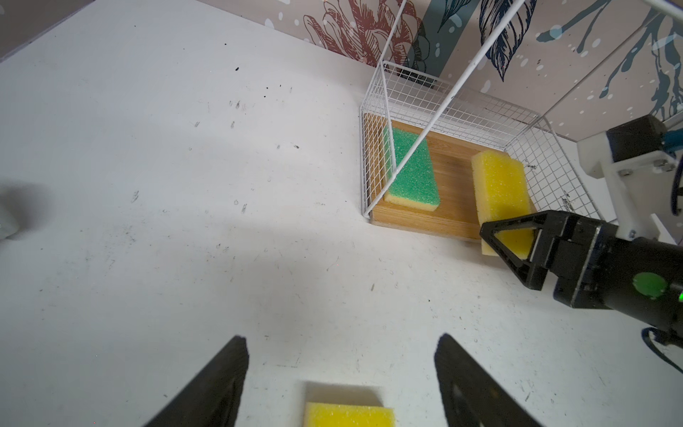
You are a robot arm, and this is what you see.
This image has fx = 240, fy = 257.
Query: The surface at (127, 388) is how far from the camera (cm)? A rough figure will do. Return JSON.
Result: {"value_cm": 17}
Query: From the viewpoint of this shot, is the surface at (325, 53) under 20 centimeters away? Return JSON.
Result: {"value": false}
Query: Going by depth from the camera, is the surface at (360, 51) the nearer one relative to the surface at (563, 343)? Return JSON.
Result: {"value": false}
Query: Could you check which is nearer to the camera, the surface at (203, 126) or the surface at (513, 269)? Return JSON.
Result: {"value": "surface at (513, 269)"}
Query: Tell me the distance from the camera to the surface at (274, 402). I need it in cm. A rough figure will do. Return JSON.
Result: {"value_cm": 19}
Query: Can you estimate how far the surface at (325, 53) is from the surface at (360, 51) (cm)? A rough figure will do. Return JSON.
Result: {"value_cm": 9}
